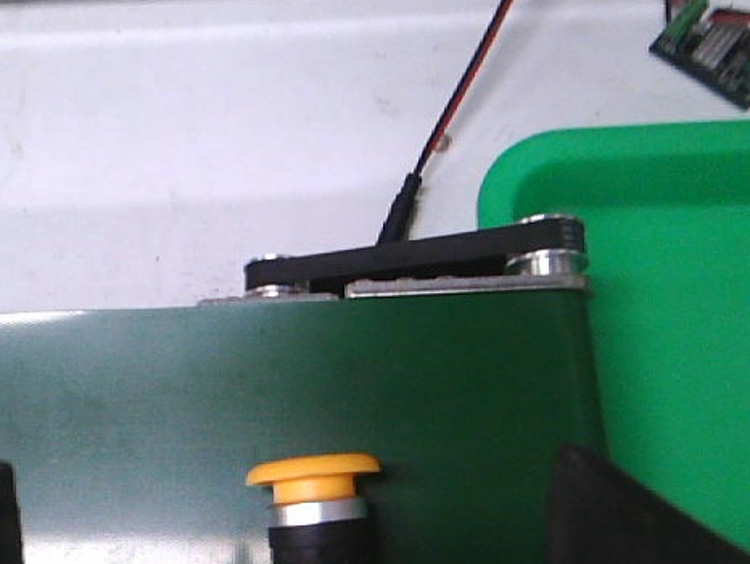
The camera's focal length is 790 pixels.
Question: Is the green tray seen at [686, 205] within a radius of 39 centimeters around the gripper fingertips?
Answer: Yes

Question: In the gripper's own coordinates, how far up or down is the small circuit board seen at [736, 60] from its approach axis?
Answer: 4.6 centimeters up

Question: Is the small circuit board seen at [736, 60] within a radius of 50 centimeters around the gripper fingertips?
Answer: Yes

